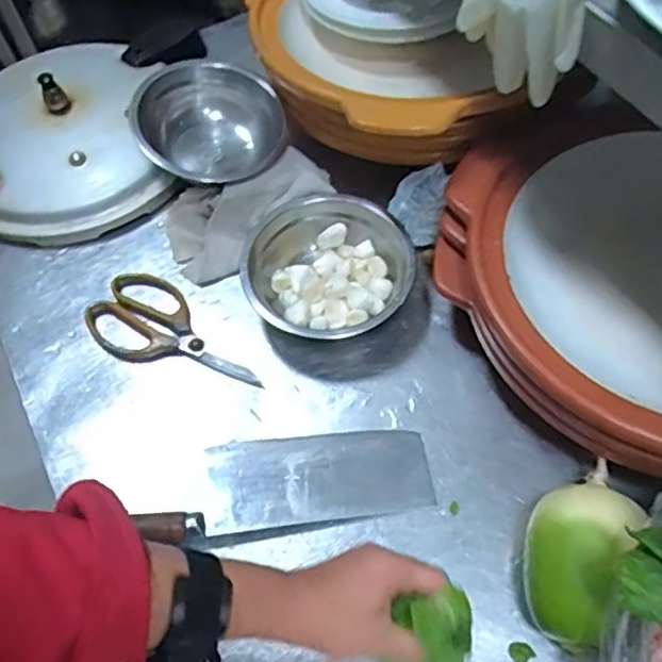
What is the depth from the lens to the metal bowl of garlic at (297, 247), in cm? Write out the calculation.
Opposite edges: (240, 264), (416, 264)
Physical size across the line of sight ≈ 18.3 cm
Size in pixels = 416 − 240 = 176 px
Focal length ≈ 660 px
Distance from the camera = focal length × physical size ÷ size in pixels = 660 × 18.3 ÷ 176 = 68.6 cm
